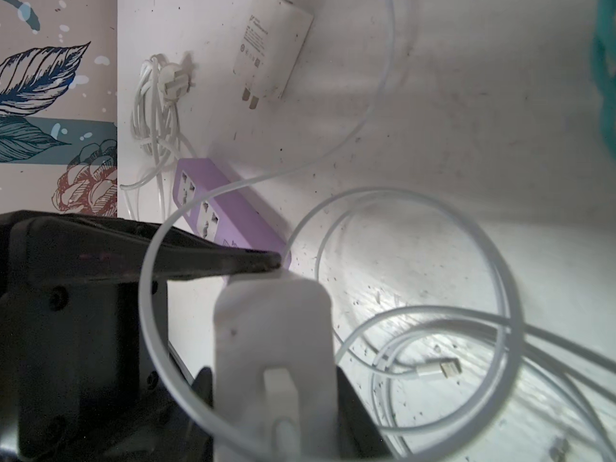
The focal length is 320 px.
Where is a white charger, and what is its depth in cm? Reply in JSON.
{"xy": [278, 23], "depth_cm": 21.1}
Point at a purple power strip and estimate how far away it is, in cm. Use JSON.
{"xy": [224, 220], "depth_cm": 26.1}
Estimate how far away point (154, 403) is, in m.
0.140
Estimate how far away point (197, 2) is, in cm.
34.3
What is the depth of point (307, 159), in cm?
22.7
